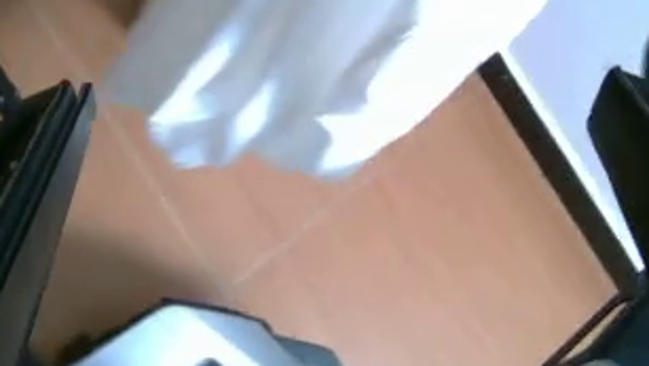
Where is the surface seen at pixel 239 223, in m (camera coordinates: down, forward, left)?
(0.074, 1.330, 0.165)

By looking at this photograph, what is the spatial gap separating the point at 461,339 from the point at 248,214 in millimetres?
537

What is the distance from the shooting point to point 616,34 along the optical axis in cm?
137.3

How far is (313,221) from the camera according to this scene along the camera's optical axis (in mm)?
1403

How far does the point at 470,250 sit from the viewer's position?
1.56 meters

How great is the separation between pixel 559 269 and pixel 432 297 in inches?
14.40

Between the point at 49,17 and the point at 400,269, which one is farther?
the point at 400,269

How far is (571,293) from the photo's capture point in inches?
65.75

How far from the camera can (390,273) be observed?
1458mm

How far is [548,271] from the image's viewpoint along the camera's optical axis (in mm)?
1653

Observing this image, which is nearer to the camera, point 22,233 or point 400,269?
point 22,233

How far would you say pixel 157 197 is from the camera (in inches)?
49.77

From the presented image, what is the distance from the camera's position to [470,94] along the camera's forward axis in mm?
1654

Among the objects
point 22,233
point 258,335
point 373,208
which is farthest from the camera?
point 373,208

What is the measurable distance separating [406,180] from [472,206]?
0.18 meters

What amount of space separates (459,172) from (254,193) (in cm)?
50.4

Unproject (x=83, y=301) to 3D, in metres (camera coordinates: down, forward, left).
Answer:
(0.199, 1.175, 0.411)

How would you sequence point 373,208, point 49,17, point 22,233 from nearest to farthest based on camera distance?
point 22,233 < point 49,17 < point 373,208

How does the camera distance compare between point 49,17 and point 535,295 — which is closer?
point 49,17

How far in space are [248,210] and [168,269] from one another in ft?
0.63

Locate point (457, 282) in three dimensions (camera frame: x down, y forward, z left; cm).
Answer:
(21.0, 153.2, -28.1)

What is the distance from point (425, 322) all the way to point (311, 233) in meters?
0.31

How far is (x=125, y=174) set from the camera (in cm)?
124.7
